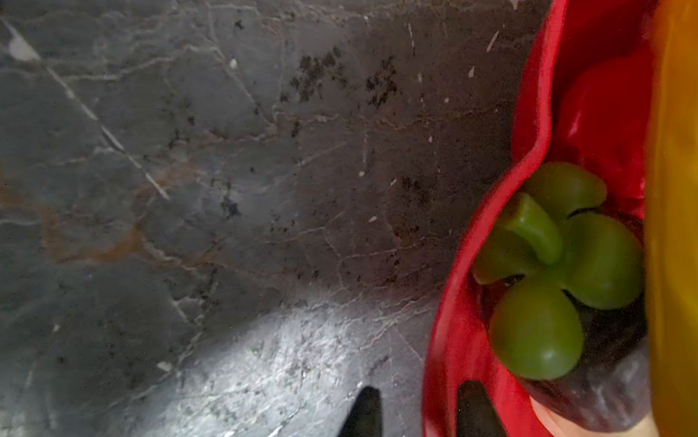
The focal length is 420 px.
Estimate depth: the dark stone tabletop at column 78, row 143.
Answer:
Approx. 9.4 centimetres
Find the distance between the spot at pixel column 555, row 344 and the camera.
Answer:
Approx. 8.3 centimetres
How far does the camera sit from the spot at pixel column 0, row 416?
Answer:
Approx. 10.0 centimetres
camera to the spot at pixel column 124, row 429 distance pls
Answer:
Approx. 11.0 centimetres
what depth is the spot at pixel column 125, row 282 at
Answer:
Approx. 10.3 centimetres
I need the actual distance from the spot at pixel column 77, row 428 to the dark stone tabletop at column 78, row 143, not the on-screen one.
Answer:
Approx. 5.8 centimetres
